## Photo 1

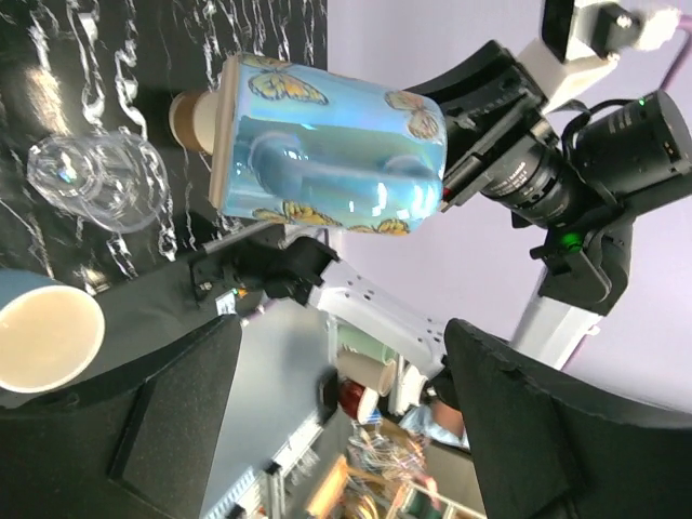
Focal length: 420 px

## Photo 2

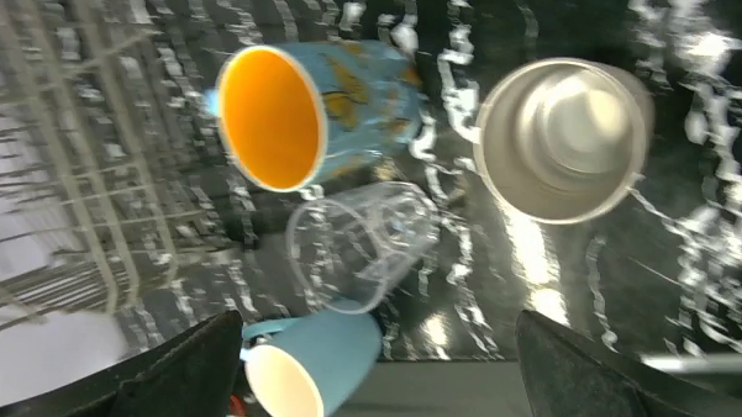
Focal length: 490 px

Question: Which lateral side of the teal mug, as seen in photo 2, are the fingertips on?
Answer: right

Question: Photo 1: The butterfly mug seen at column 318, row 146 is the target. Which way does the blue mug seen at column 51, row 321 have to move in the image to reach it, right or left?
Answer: right

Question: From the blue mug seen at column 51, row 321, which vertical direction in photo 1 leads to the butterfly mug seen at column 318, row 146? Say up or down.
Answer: up

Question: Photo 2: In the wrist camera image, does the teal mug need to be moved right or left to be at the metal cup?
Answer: right

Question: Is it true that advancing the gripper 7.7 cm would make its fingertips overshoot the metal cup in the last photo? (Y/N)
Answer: N

